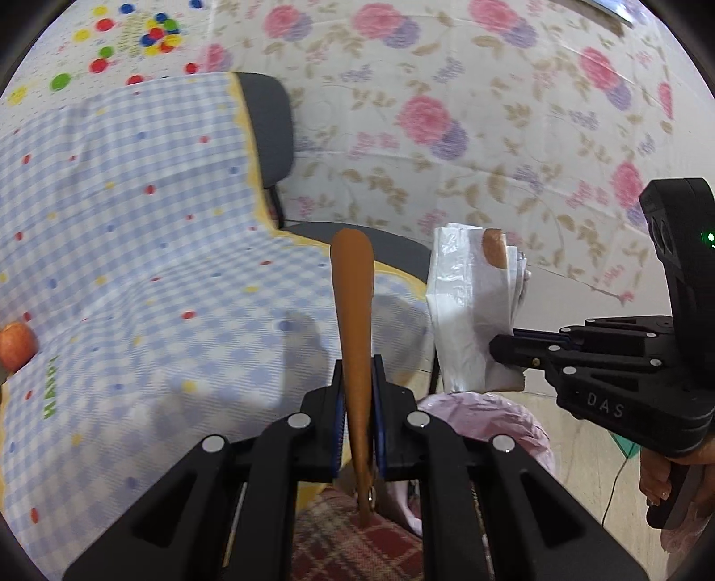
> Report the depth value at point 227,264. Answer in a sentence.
Point 227,264 sits about 0.380 meters away.
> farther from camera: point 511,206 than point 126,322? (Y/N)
Y
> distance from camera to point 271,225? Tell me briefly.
Somewhere near 0.508 meters.
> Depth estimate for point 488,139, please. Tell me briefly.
0.446 meters from the camera.
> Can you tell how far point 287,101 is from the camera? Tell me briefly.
About 0.462 meters.
